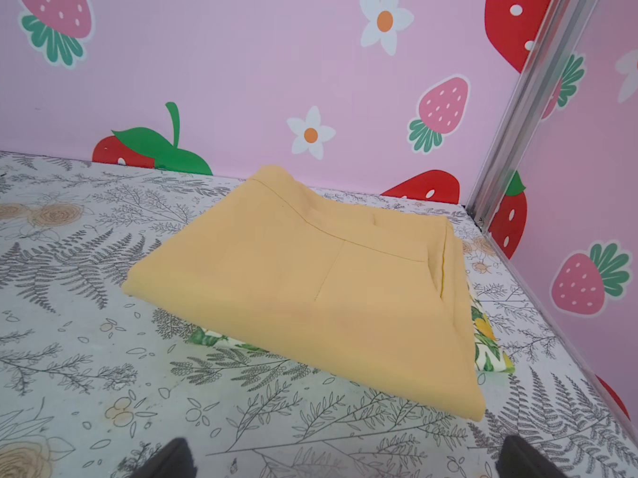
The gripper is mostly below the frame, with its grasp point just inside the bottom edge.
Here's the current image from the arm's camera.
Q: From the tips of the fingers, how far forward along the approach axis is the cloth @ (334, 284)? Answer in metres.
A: 0.149 m
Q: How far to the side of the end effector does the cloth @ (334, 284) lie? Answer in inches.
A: left by 0.4 in
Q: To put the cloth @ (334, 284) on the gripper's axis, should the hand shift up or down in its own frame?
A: down
